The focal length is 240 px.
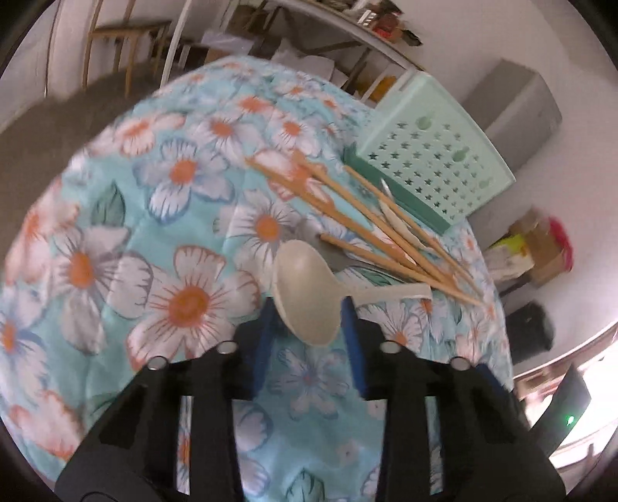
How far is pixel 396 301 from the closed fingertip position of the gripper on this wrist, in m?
0.075

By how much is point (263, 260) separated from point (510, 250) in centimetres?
166.8

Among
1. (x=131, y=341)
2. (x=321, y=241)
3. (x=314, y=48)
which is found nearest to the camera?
(x=131, y=341)

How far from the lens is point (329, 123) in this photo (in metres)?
0.268

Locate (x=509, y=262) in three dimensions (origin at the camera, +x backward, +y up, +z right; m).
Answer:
(-1.107, -0.107, 1.259)

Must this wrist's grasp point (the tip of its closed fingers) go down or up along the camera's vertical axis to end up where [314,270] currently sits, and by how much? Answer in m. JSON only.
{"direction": "up", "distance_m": 0.021}

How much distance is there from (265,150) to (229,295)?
120mm

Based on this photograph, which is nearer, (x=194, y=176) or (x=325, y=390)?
(x=325, y=390)

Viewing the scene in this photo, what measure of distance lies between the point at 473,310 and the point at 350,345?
0.248 metres

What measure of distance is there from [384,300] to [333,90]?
37.3 cm

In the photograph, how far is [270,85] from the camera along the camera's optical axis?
0.873 ft

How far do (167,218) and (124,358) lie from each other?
0.246 feet

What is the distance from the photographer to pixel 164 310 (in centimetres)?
8.9

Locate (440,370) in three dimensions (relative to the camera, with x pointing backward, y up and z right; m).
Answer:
(-0.066, -0.044, 0.046)

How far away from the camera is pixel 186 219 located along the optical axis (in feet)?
0.383

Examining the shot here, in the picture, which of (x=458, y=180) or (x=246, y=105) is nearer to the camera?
(x=246, y=105)

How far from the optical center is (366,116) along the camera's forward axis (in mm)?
370

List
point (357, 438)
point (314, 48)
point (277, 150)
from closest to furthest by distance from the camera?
point (357, 438) → point (277, 150) → point (314, 48)

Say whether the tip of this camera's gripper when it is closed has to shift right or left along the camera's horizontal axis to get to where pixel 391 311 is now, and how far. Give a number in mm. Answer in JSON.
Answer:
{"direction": "right", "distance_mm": 59}

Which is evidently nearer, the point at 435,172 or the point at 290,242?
the point at 290,242

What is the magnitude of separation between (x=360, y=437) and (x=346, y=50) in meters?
2.165

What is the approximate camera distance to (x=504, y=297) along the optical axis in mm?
1364

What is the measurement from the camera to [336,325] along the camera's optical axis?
126 mm

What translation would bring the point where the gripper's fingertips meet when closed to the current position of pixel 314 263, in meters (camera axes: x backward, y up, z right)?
(-0.001, 0.025, 0.002)

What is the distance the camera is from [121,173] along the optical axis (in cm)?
10.4

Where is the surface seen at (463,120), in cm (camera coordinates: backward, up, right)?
(-17.7, 12.5, 15.4)

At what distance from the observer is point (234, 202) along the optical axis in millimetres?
139
